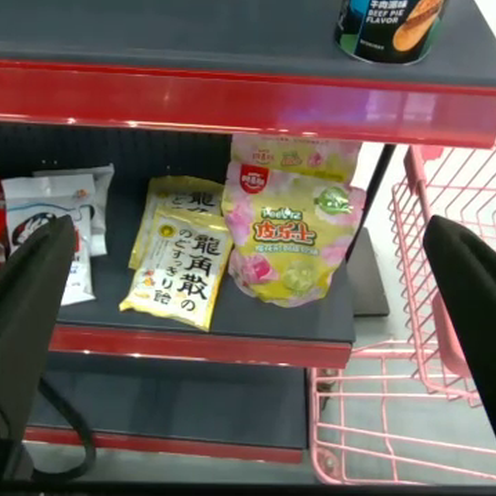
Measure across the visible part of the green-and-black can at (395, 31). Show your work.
Physical size ≈ 6.3 cm
Endpoints: (336, 31), (437, 31)
Apparent size = 437 - 336 = 101 px
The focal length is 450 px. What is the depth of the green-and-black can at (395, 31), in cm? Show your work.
Depth = focal length * physical size / apparent size = 450 * 6.3 / 101 = 28.1 cm
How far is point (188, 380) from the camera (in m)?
1.00
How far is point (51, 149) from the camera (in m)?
0.77
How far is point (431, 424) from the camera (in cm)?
101.4
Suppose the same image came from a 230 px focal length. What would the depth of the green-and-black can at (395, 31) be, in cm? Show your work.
Depth = focal length * physical size / apparent size = 230 * 6.3 / 101 = 14.3 cm
